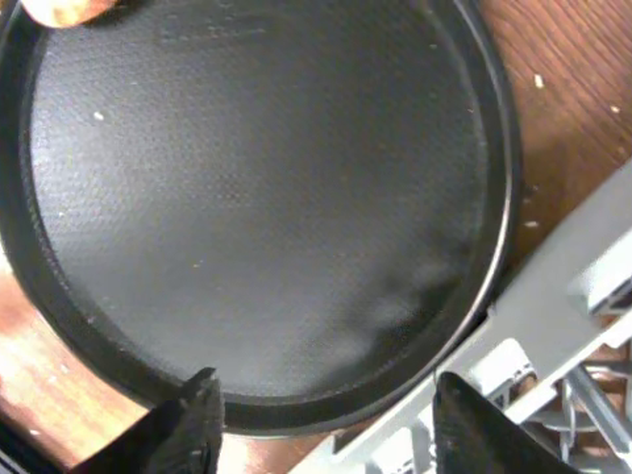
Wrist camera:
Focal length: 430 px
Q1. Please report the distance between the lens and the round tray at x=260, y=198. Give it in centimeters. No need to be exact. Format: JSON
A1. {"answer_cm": 29}

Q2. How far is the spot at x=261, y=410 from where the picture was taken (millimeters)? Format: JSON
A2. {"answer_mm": 320}

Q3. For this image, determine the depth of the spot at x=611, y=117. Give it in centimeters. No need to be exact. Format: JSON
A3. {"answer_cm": 24}

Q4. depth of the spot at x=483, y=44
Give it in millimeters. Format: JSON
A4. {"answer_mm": 224}

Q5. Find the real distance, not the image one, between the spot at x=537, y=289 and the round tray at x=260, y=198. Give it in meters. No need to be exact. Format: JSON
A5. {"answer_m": 0.18}

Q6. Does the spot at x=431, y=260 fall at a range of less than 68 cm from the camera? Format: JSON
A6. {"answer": true}

